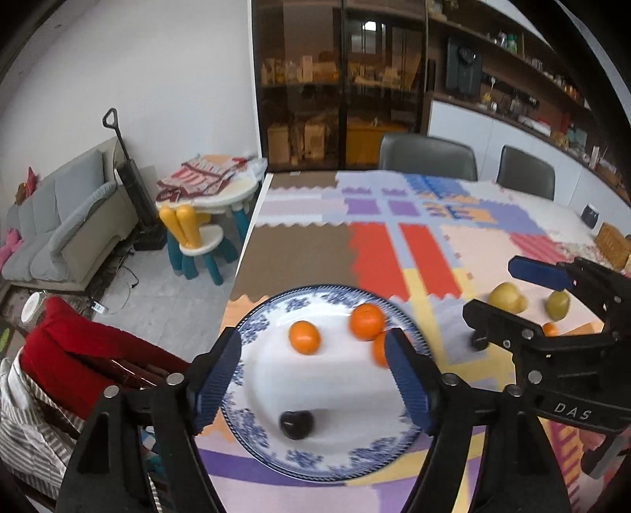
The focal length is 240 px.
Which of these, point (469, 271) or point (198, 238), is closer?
point (469, 271)

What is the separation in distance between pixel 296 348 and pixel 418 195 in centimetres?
45.2

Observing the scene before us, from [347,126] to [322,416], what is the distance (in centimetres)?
122.0

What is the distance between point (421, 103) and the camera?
91.7cm

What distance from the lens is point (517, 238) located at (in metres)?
0.40

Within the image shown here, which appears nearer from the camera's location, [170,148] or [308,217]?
[308,217]

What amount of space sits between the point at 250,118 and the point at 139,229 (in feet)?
4.26

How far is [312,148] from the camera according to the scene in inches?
47.48

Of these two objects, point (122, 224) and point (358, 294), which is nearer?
point (358, 294)

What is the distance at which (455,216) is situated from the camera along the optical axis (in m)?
0.45

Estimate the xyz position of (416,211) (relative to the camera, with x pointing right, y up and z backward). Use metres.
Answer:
(0.211, 0.117, -0.454)

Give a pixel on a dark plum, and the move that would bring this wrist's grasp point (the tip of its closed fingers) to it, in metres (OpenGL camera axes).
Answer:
[296, 424], offset (-0.013, -0.090, -0.035)

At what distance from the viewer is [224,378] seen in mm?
91

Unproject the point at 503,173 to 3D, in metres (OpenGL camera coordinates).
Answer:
(0.779, 0.389, -0.707)

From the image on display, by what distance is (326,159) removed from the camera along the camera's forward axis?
125.0 cm

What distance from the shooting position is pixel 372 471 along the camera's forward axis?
0.14m

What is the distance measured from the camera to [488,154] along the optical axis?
3.130 ft

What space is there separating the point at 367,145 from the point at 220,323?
1.16m
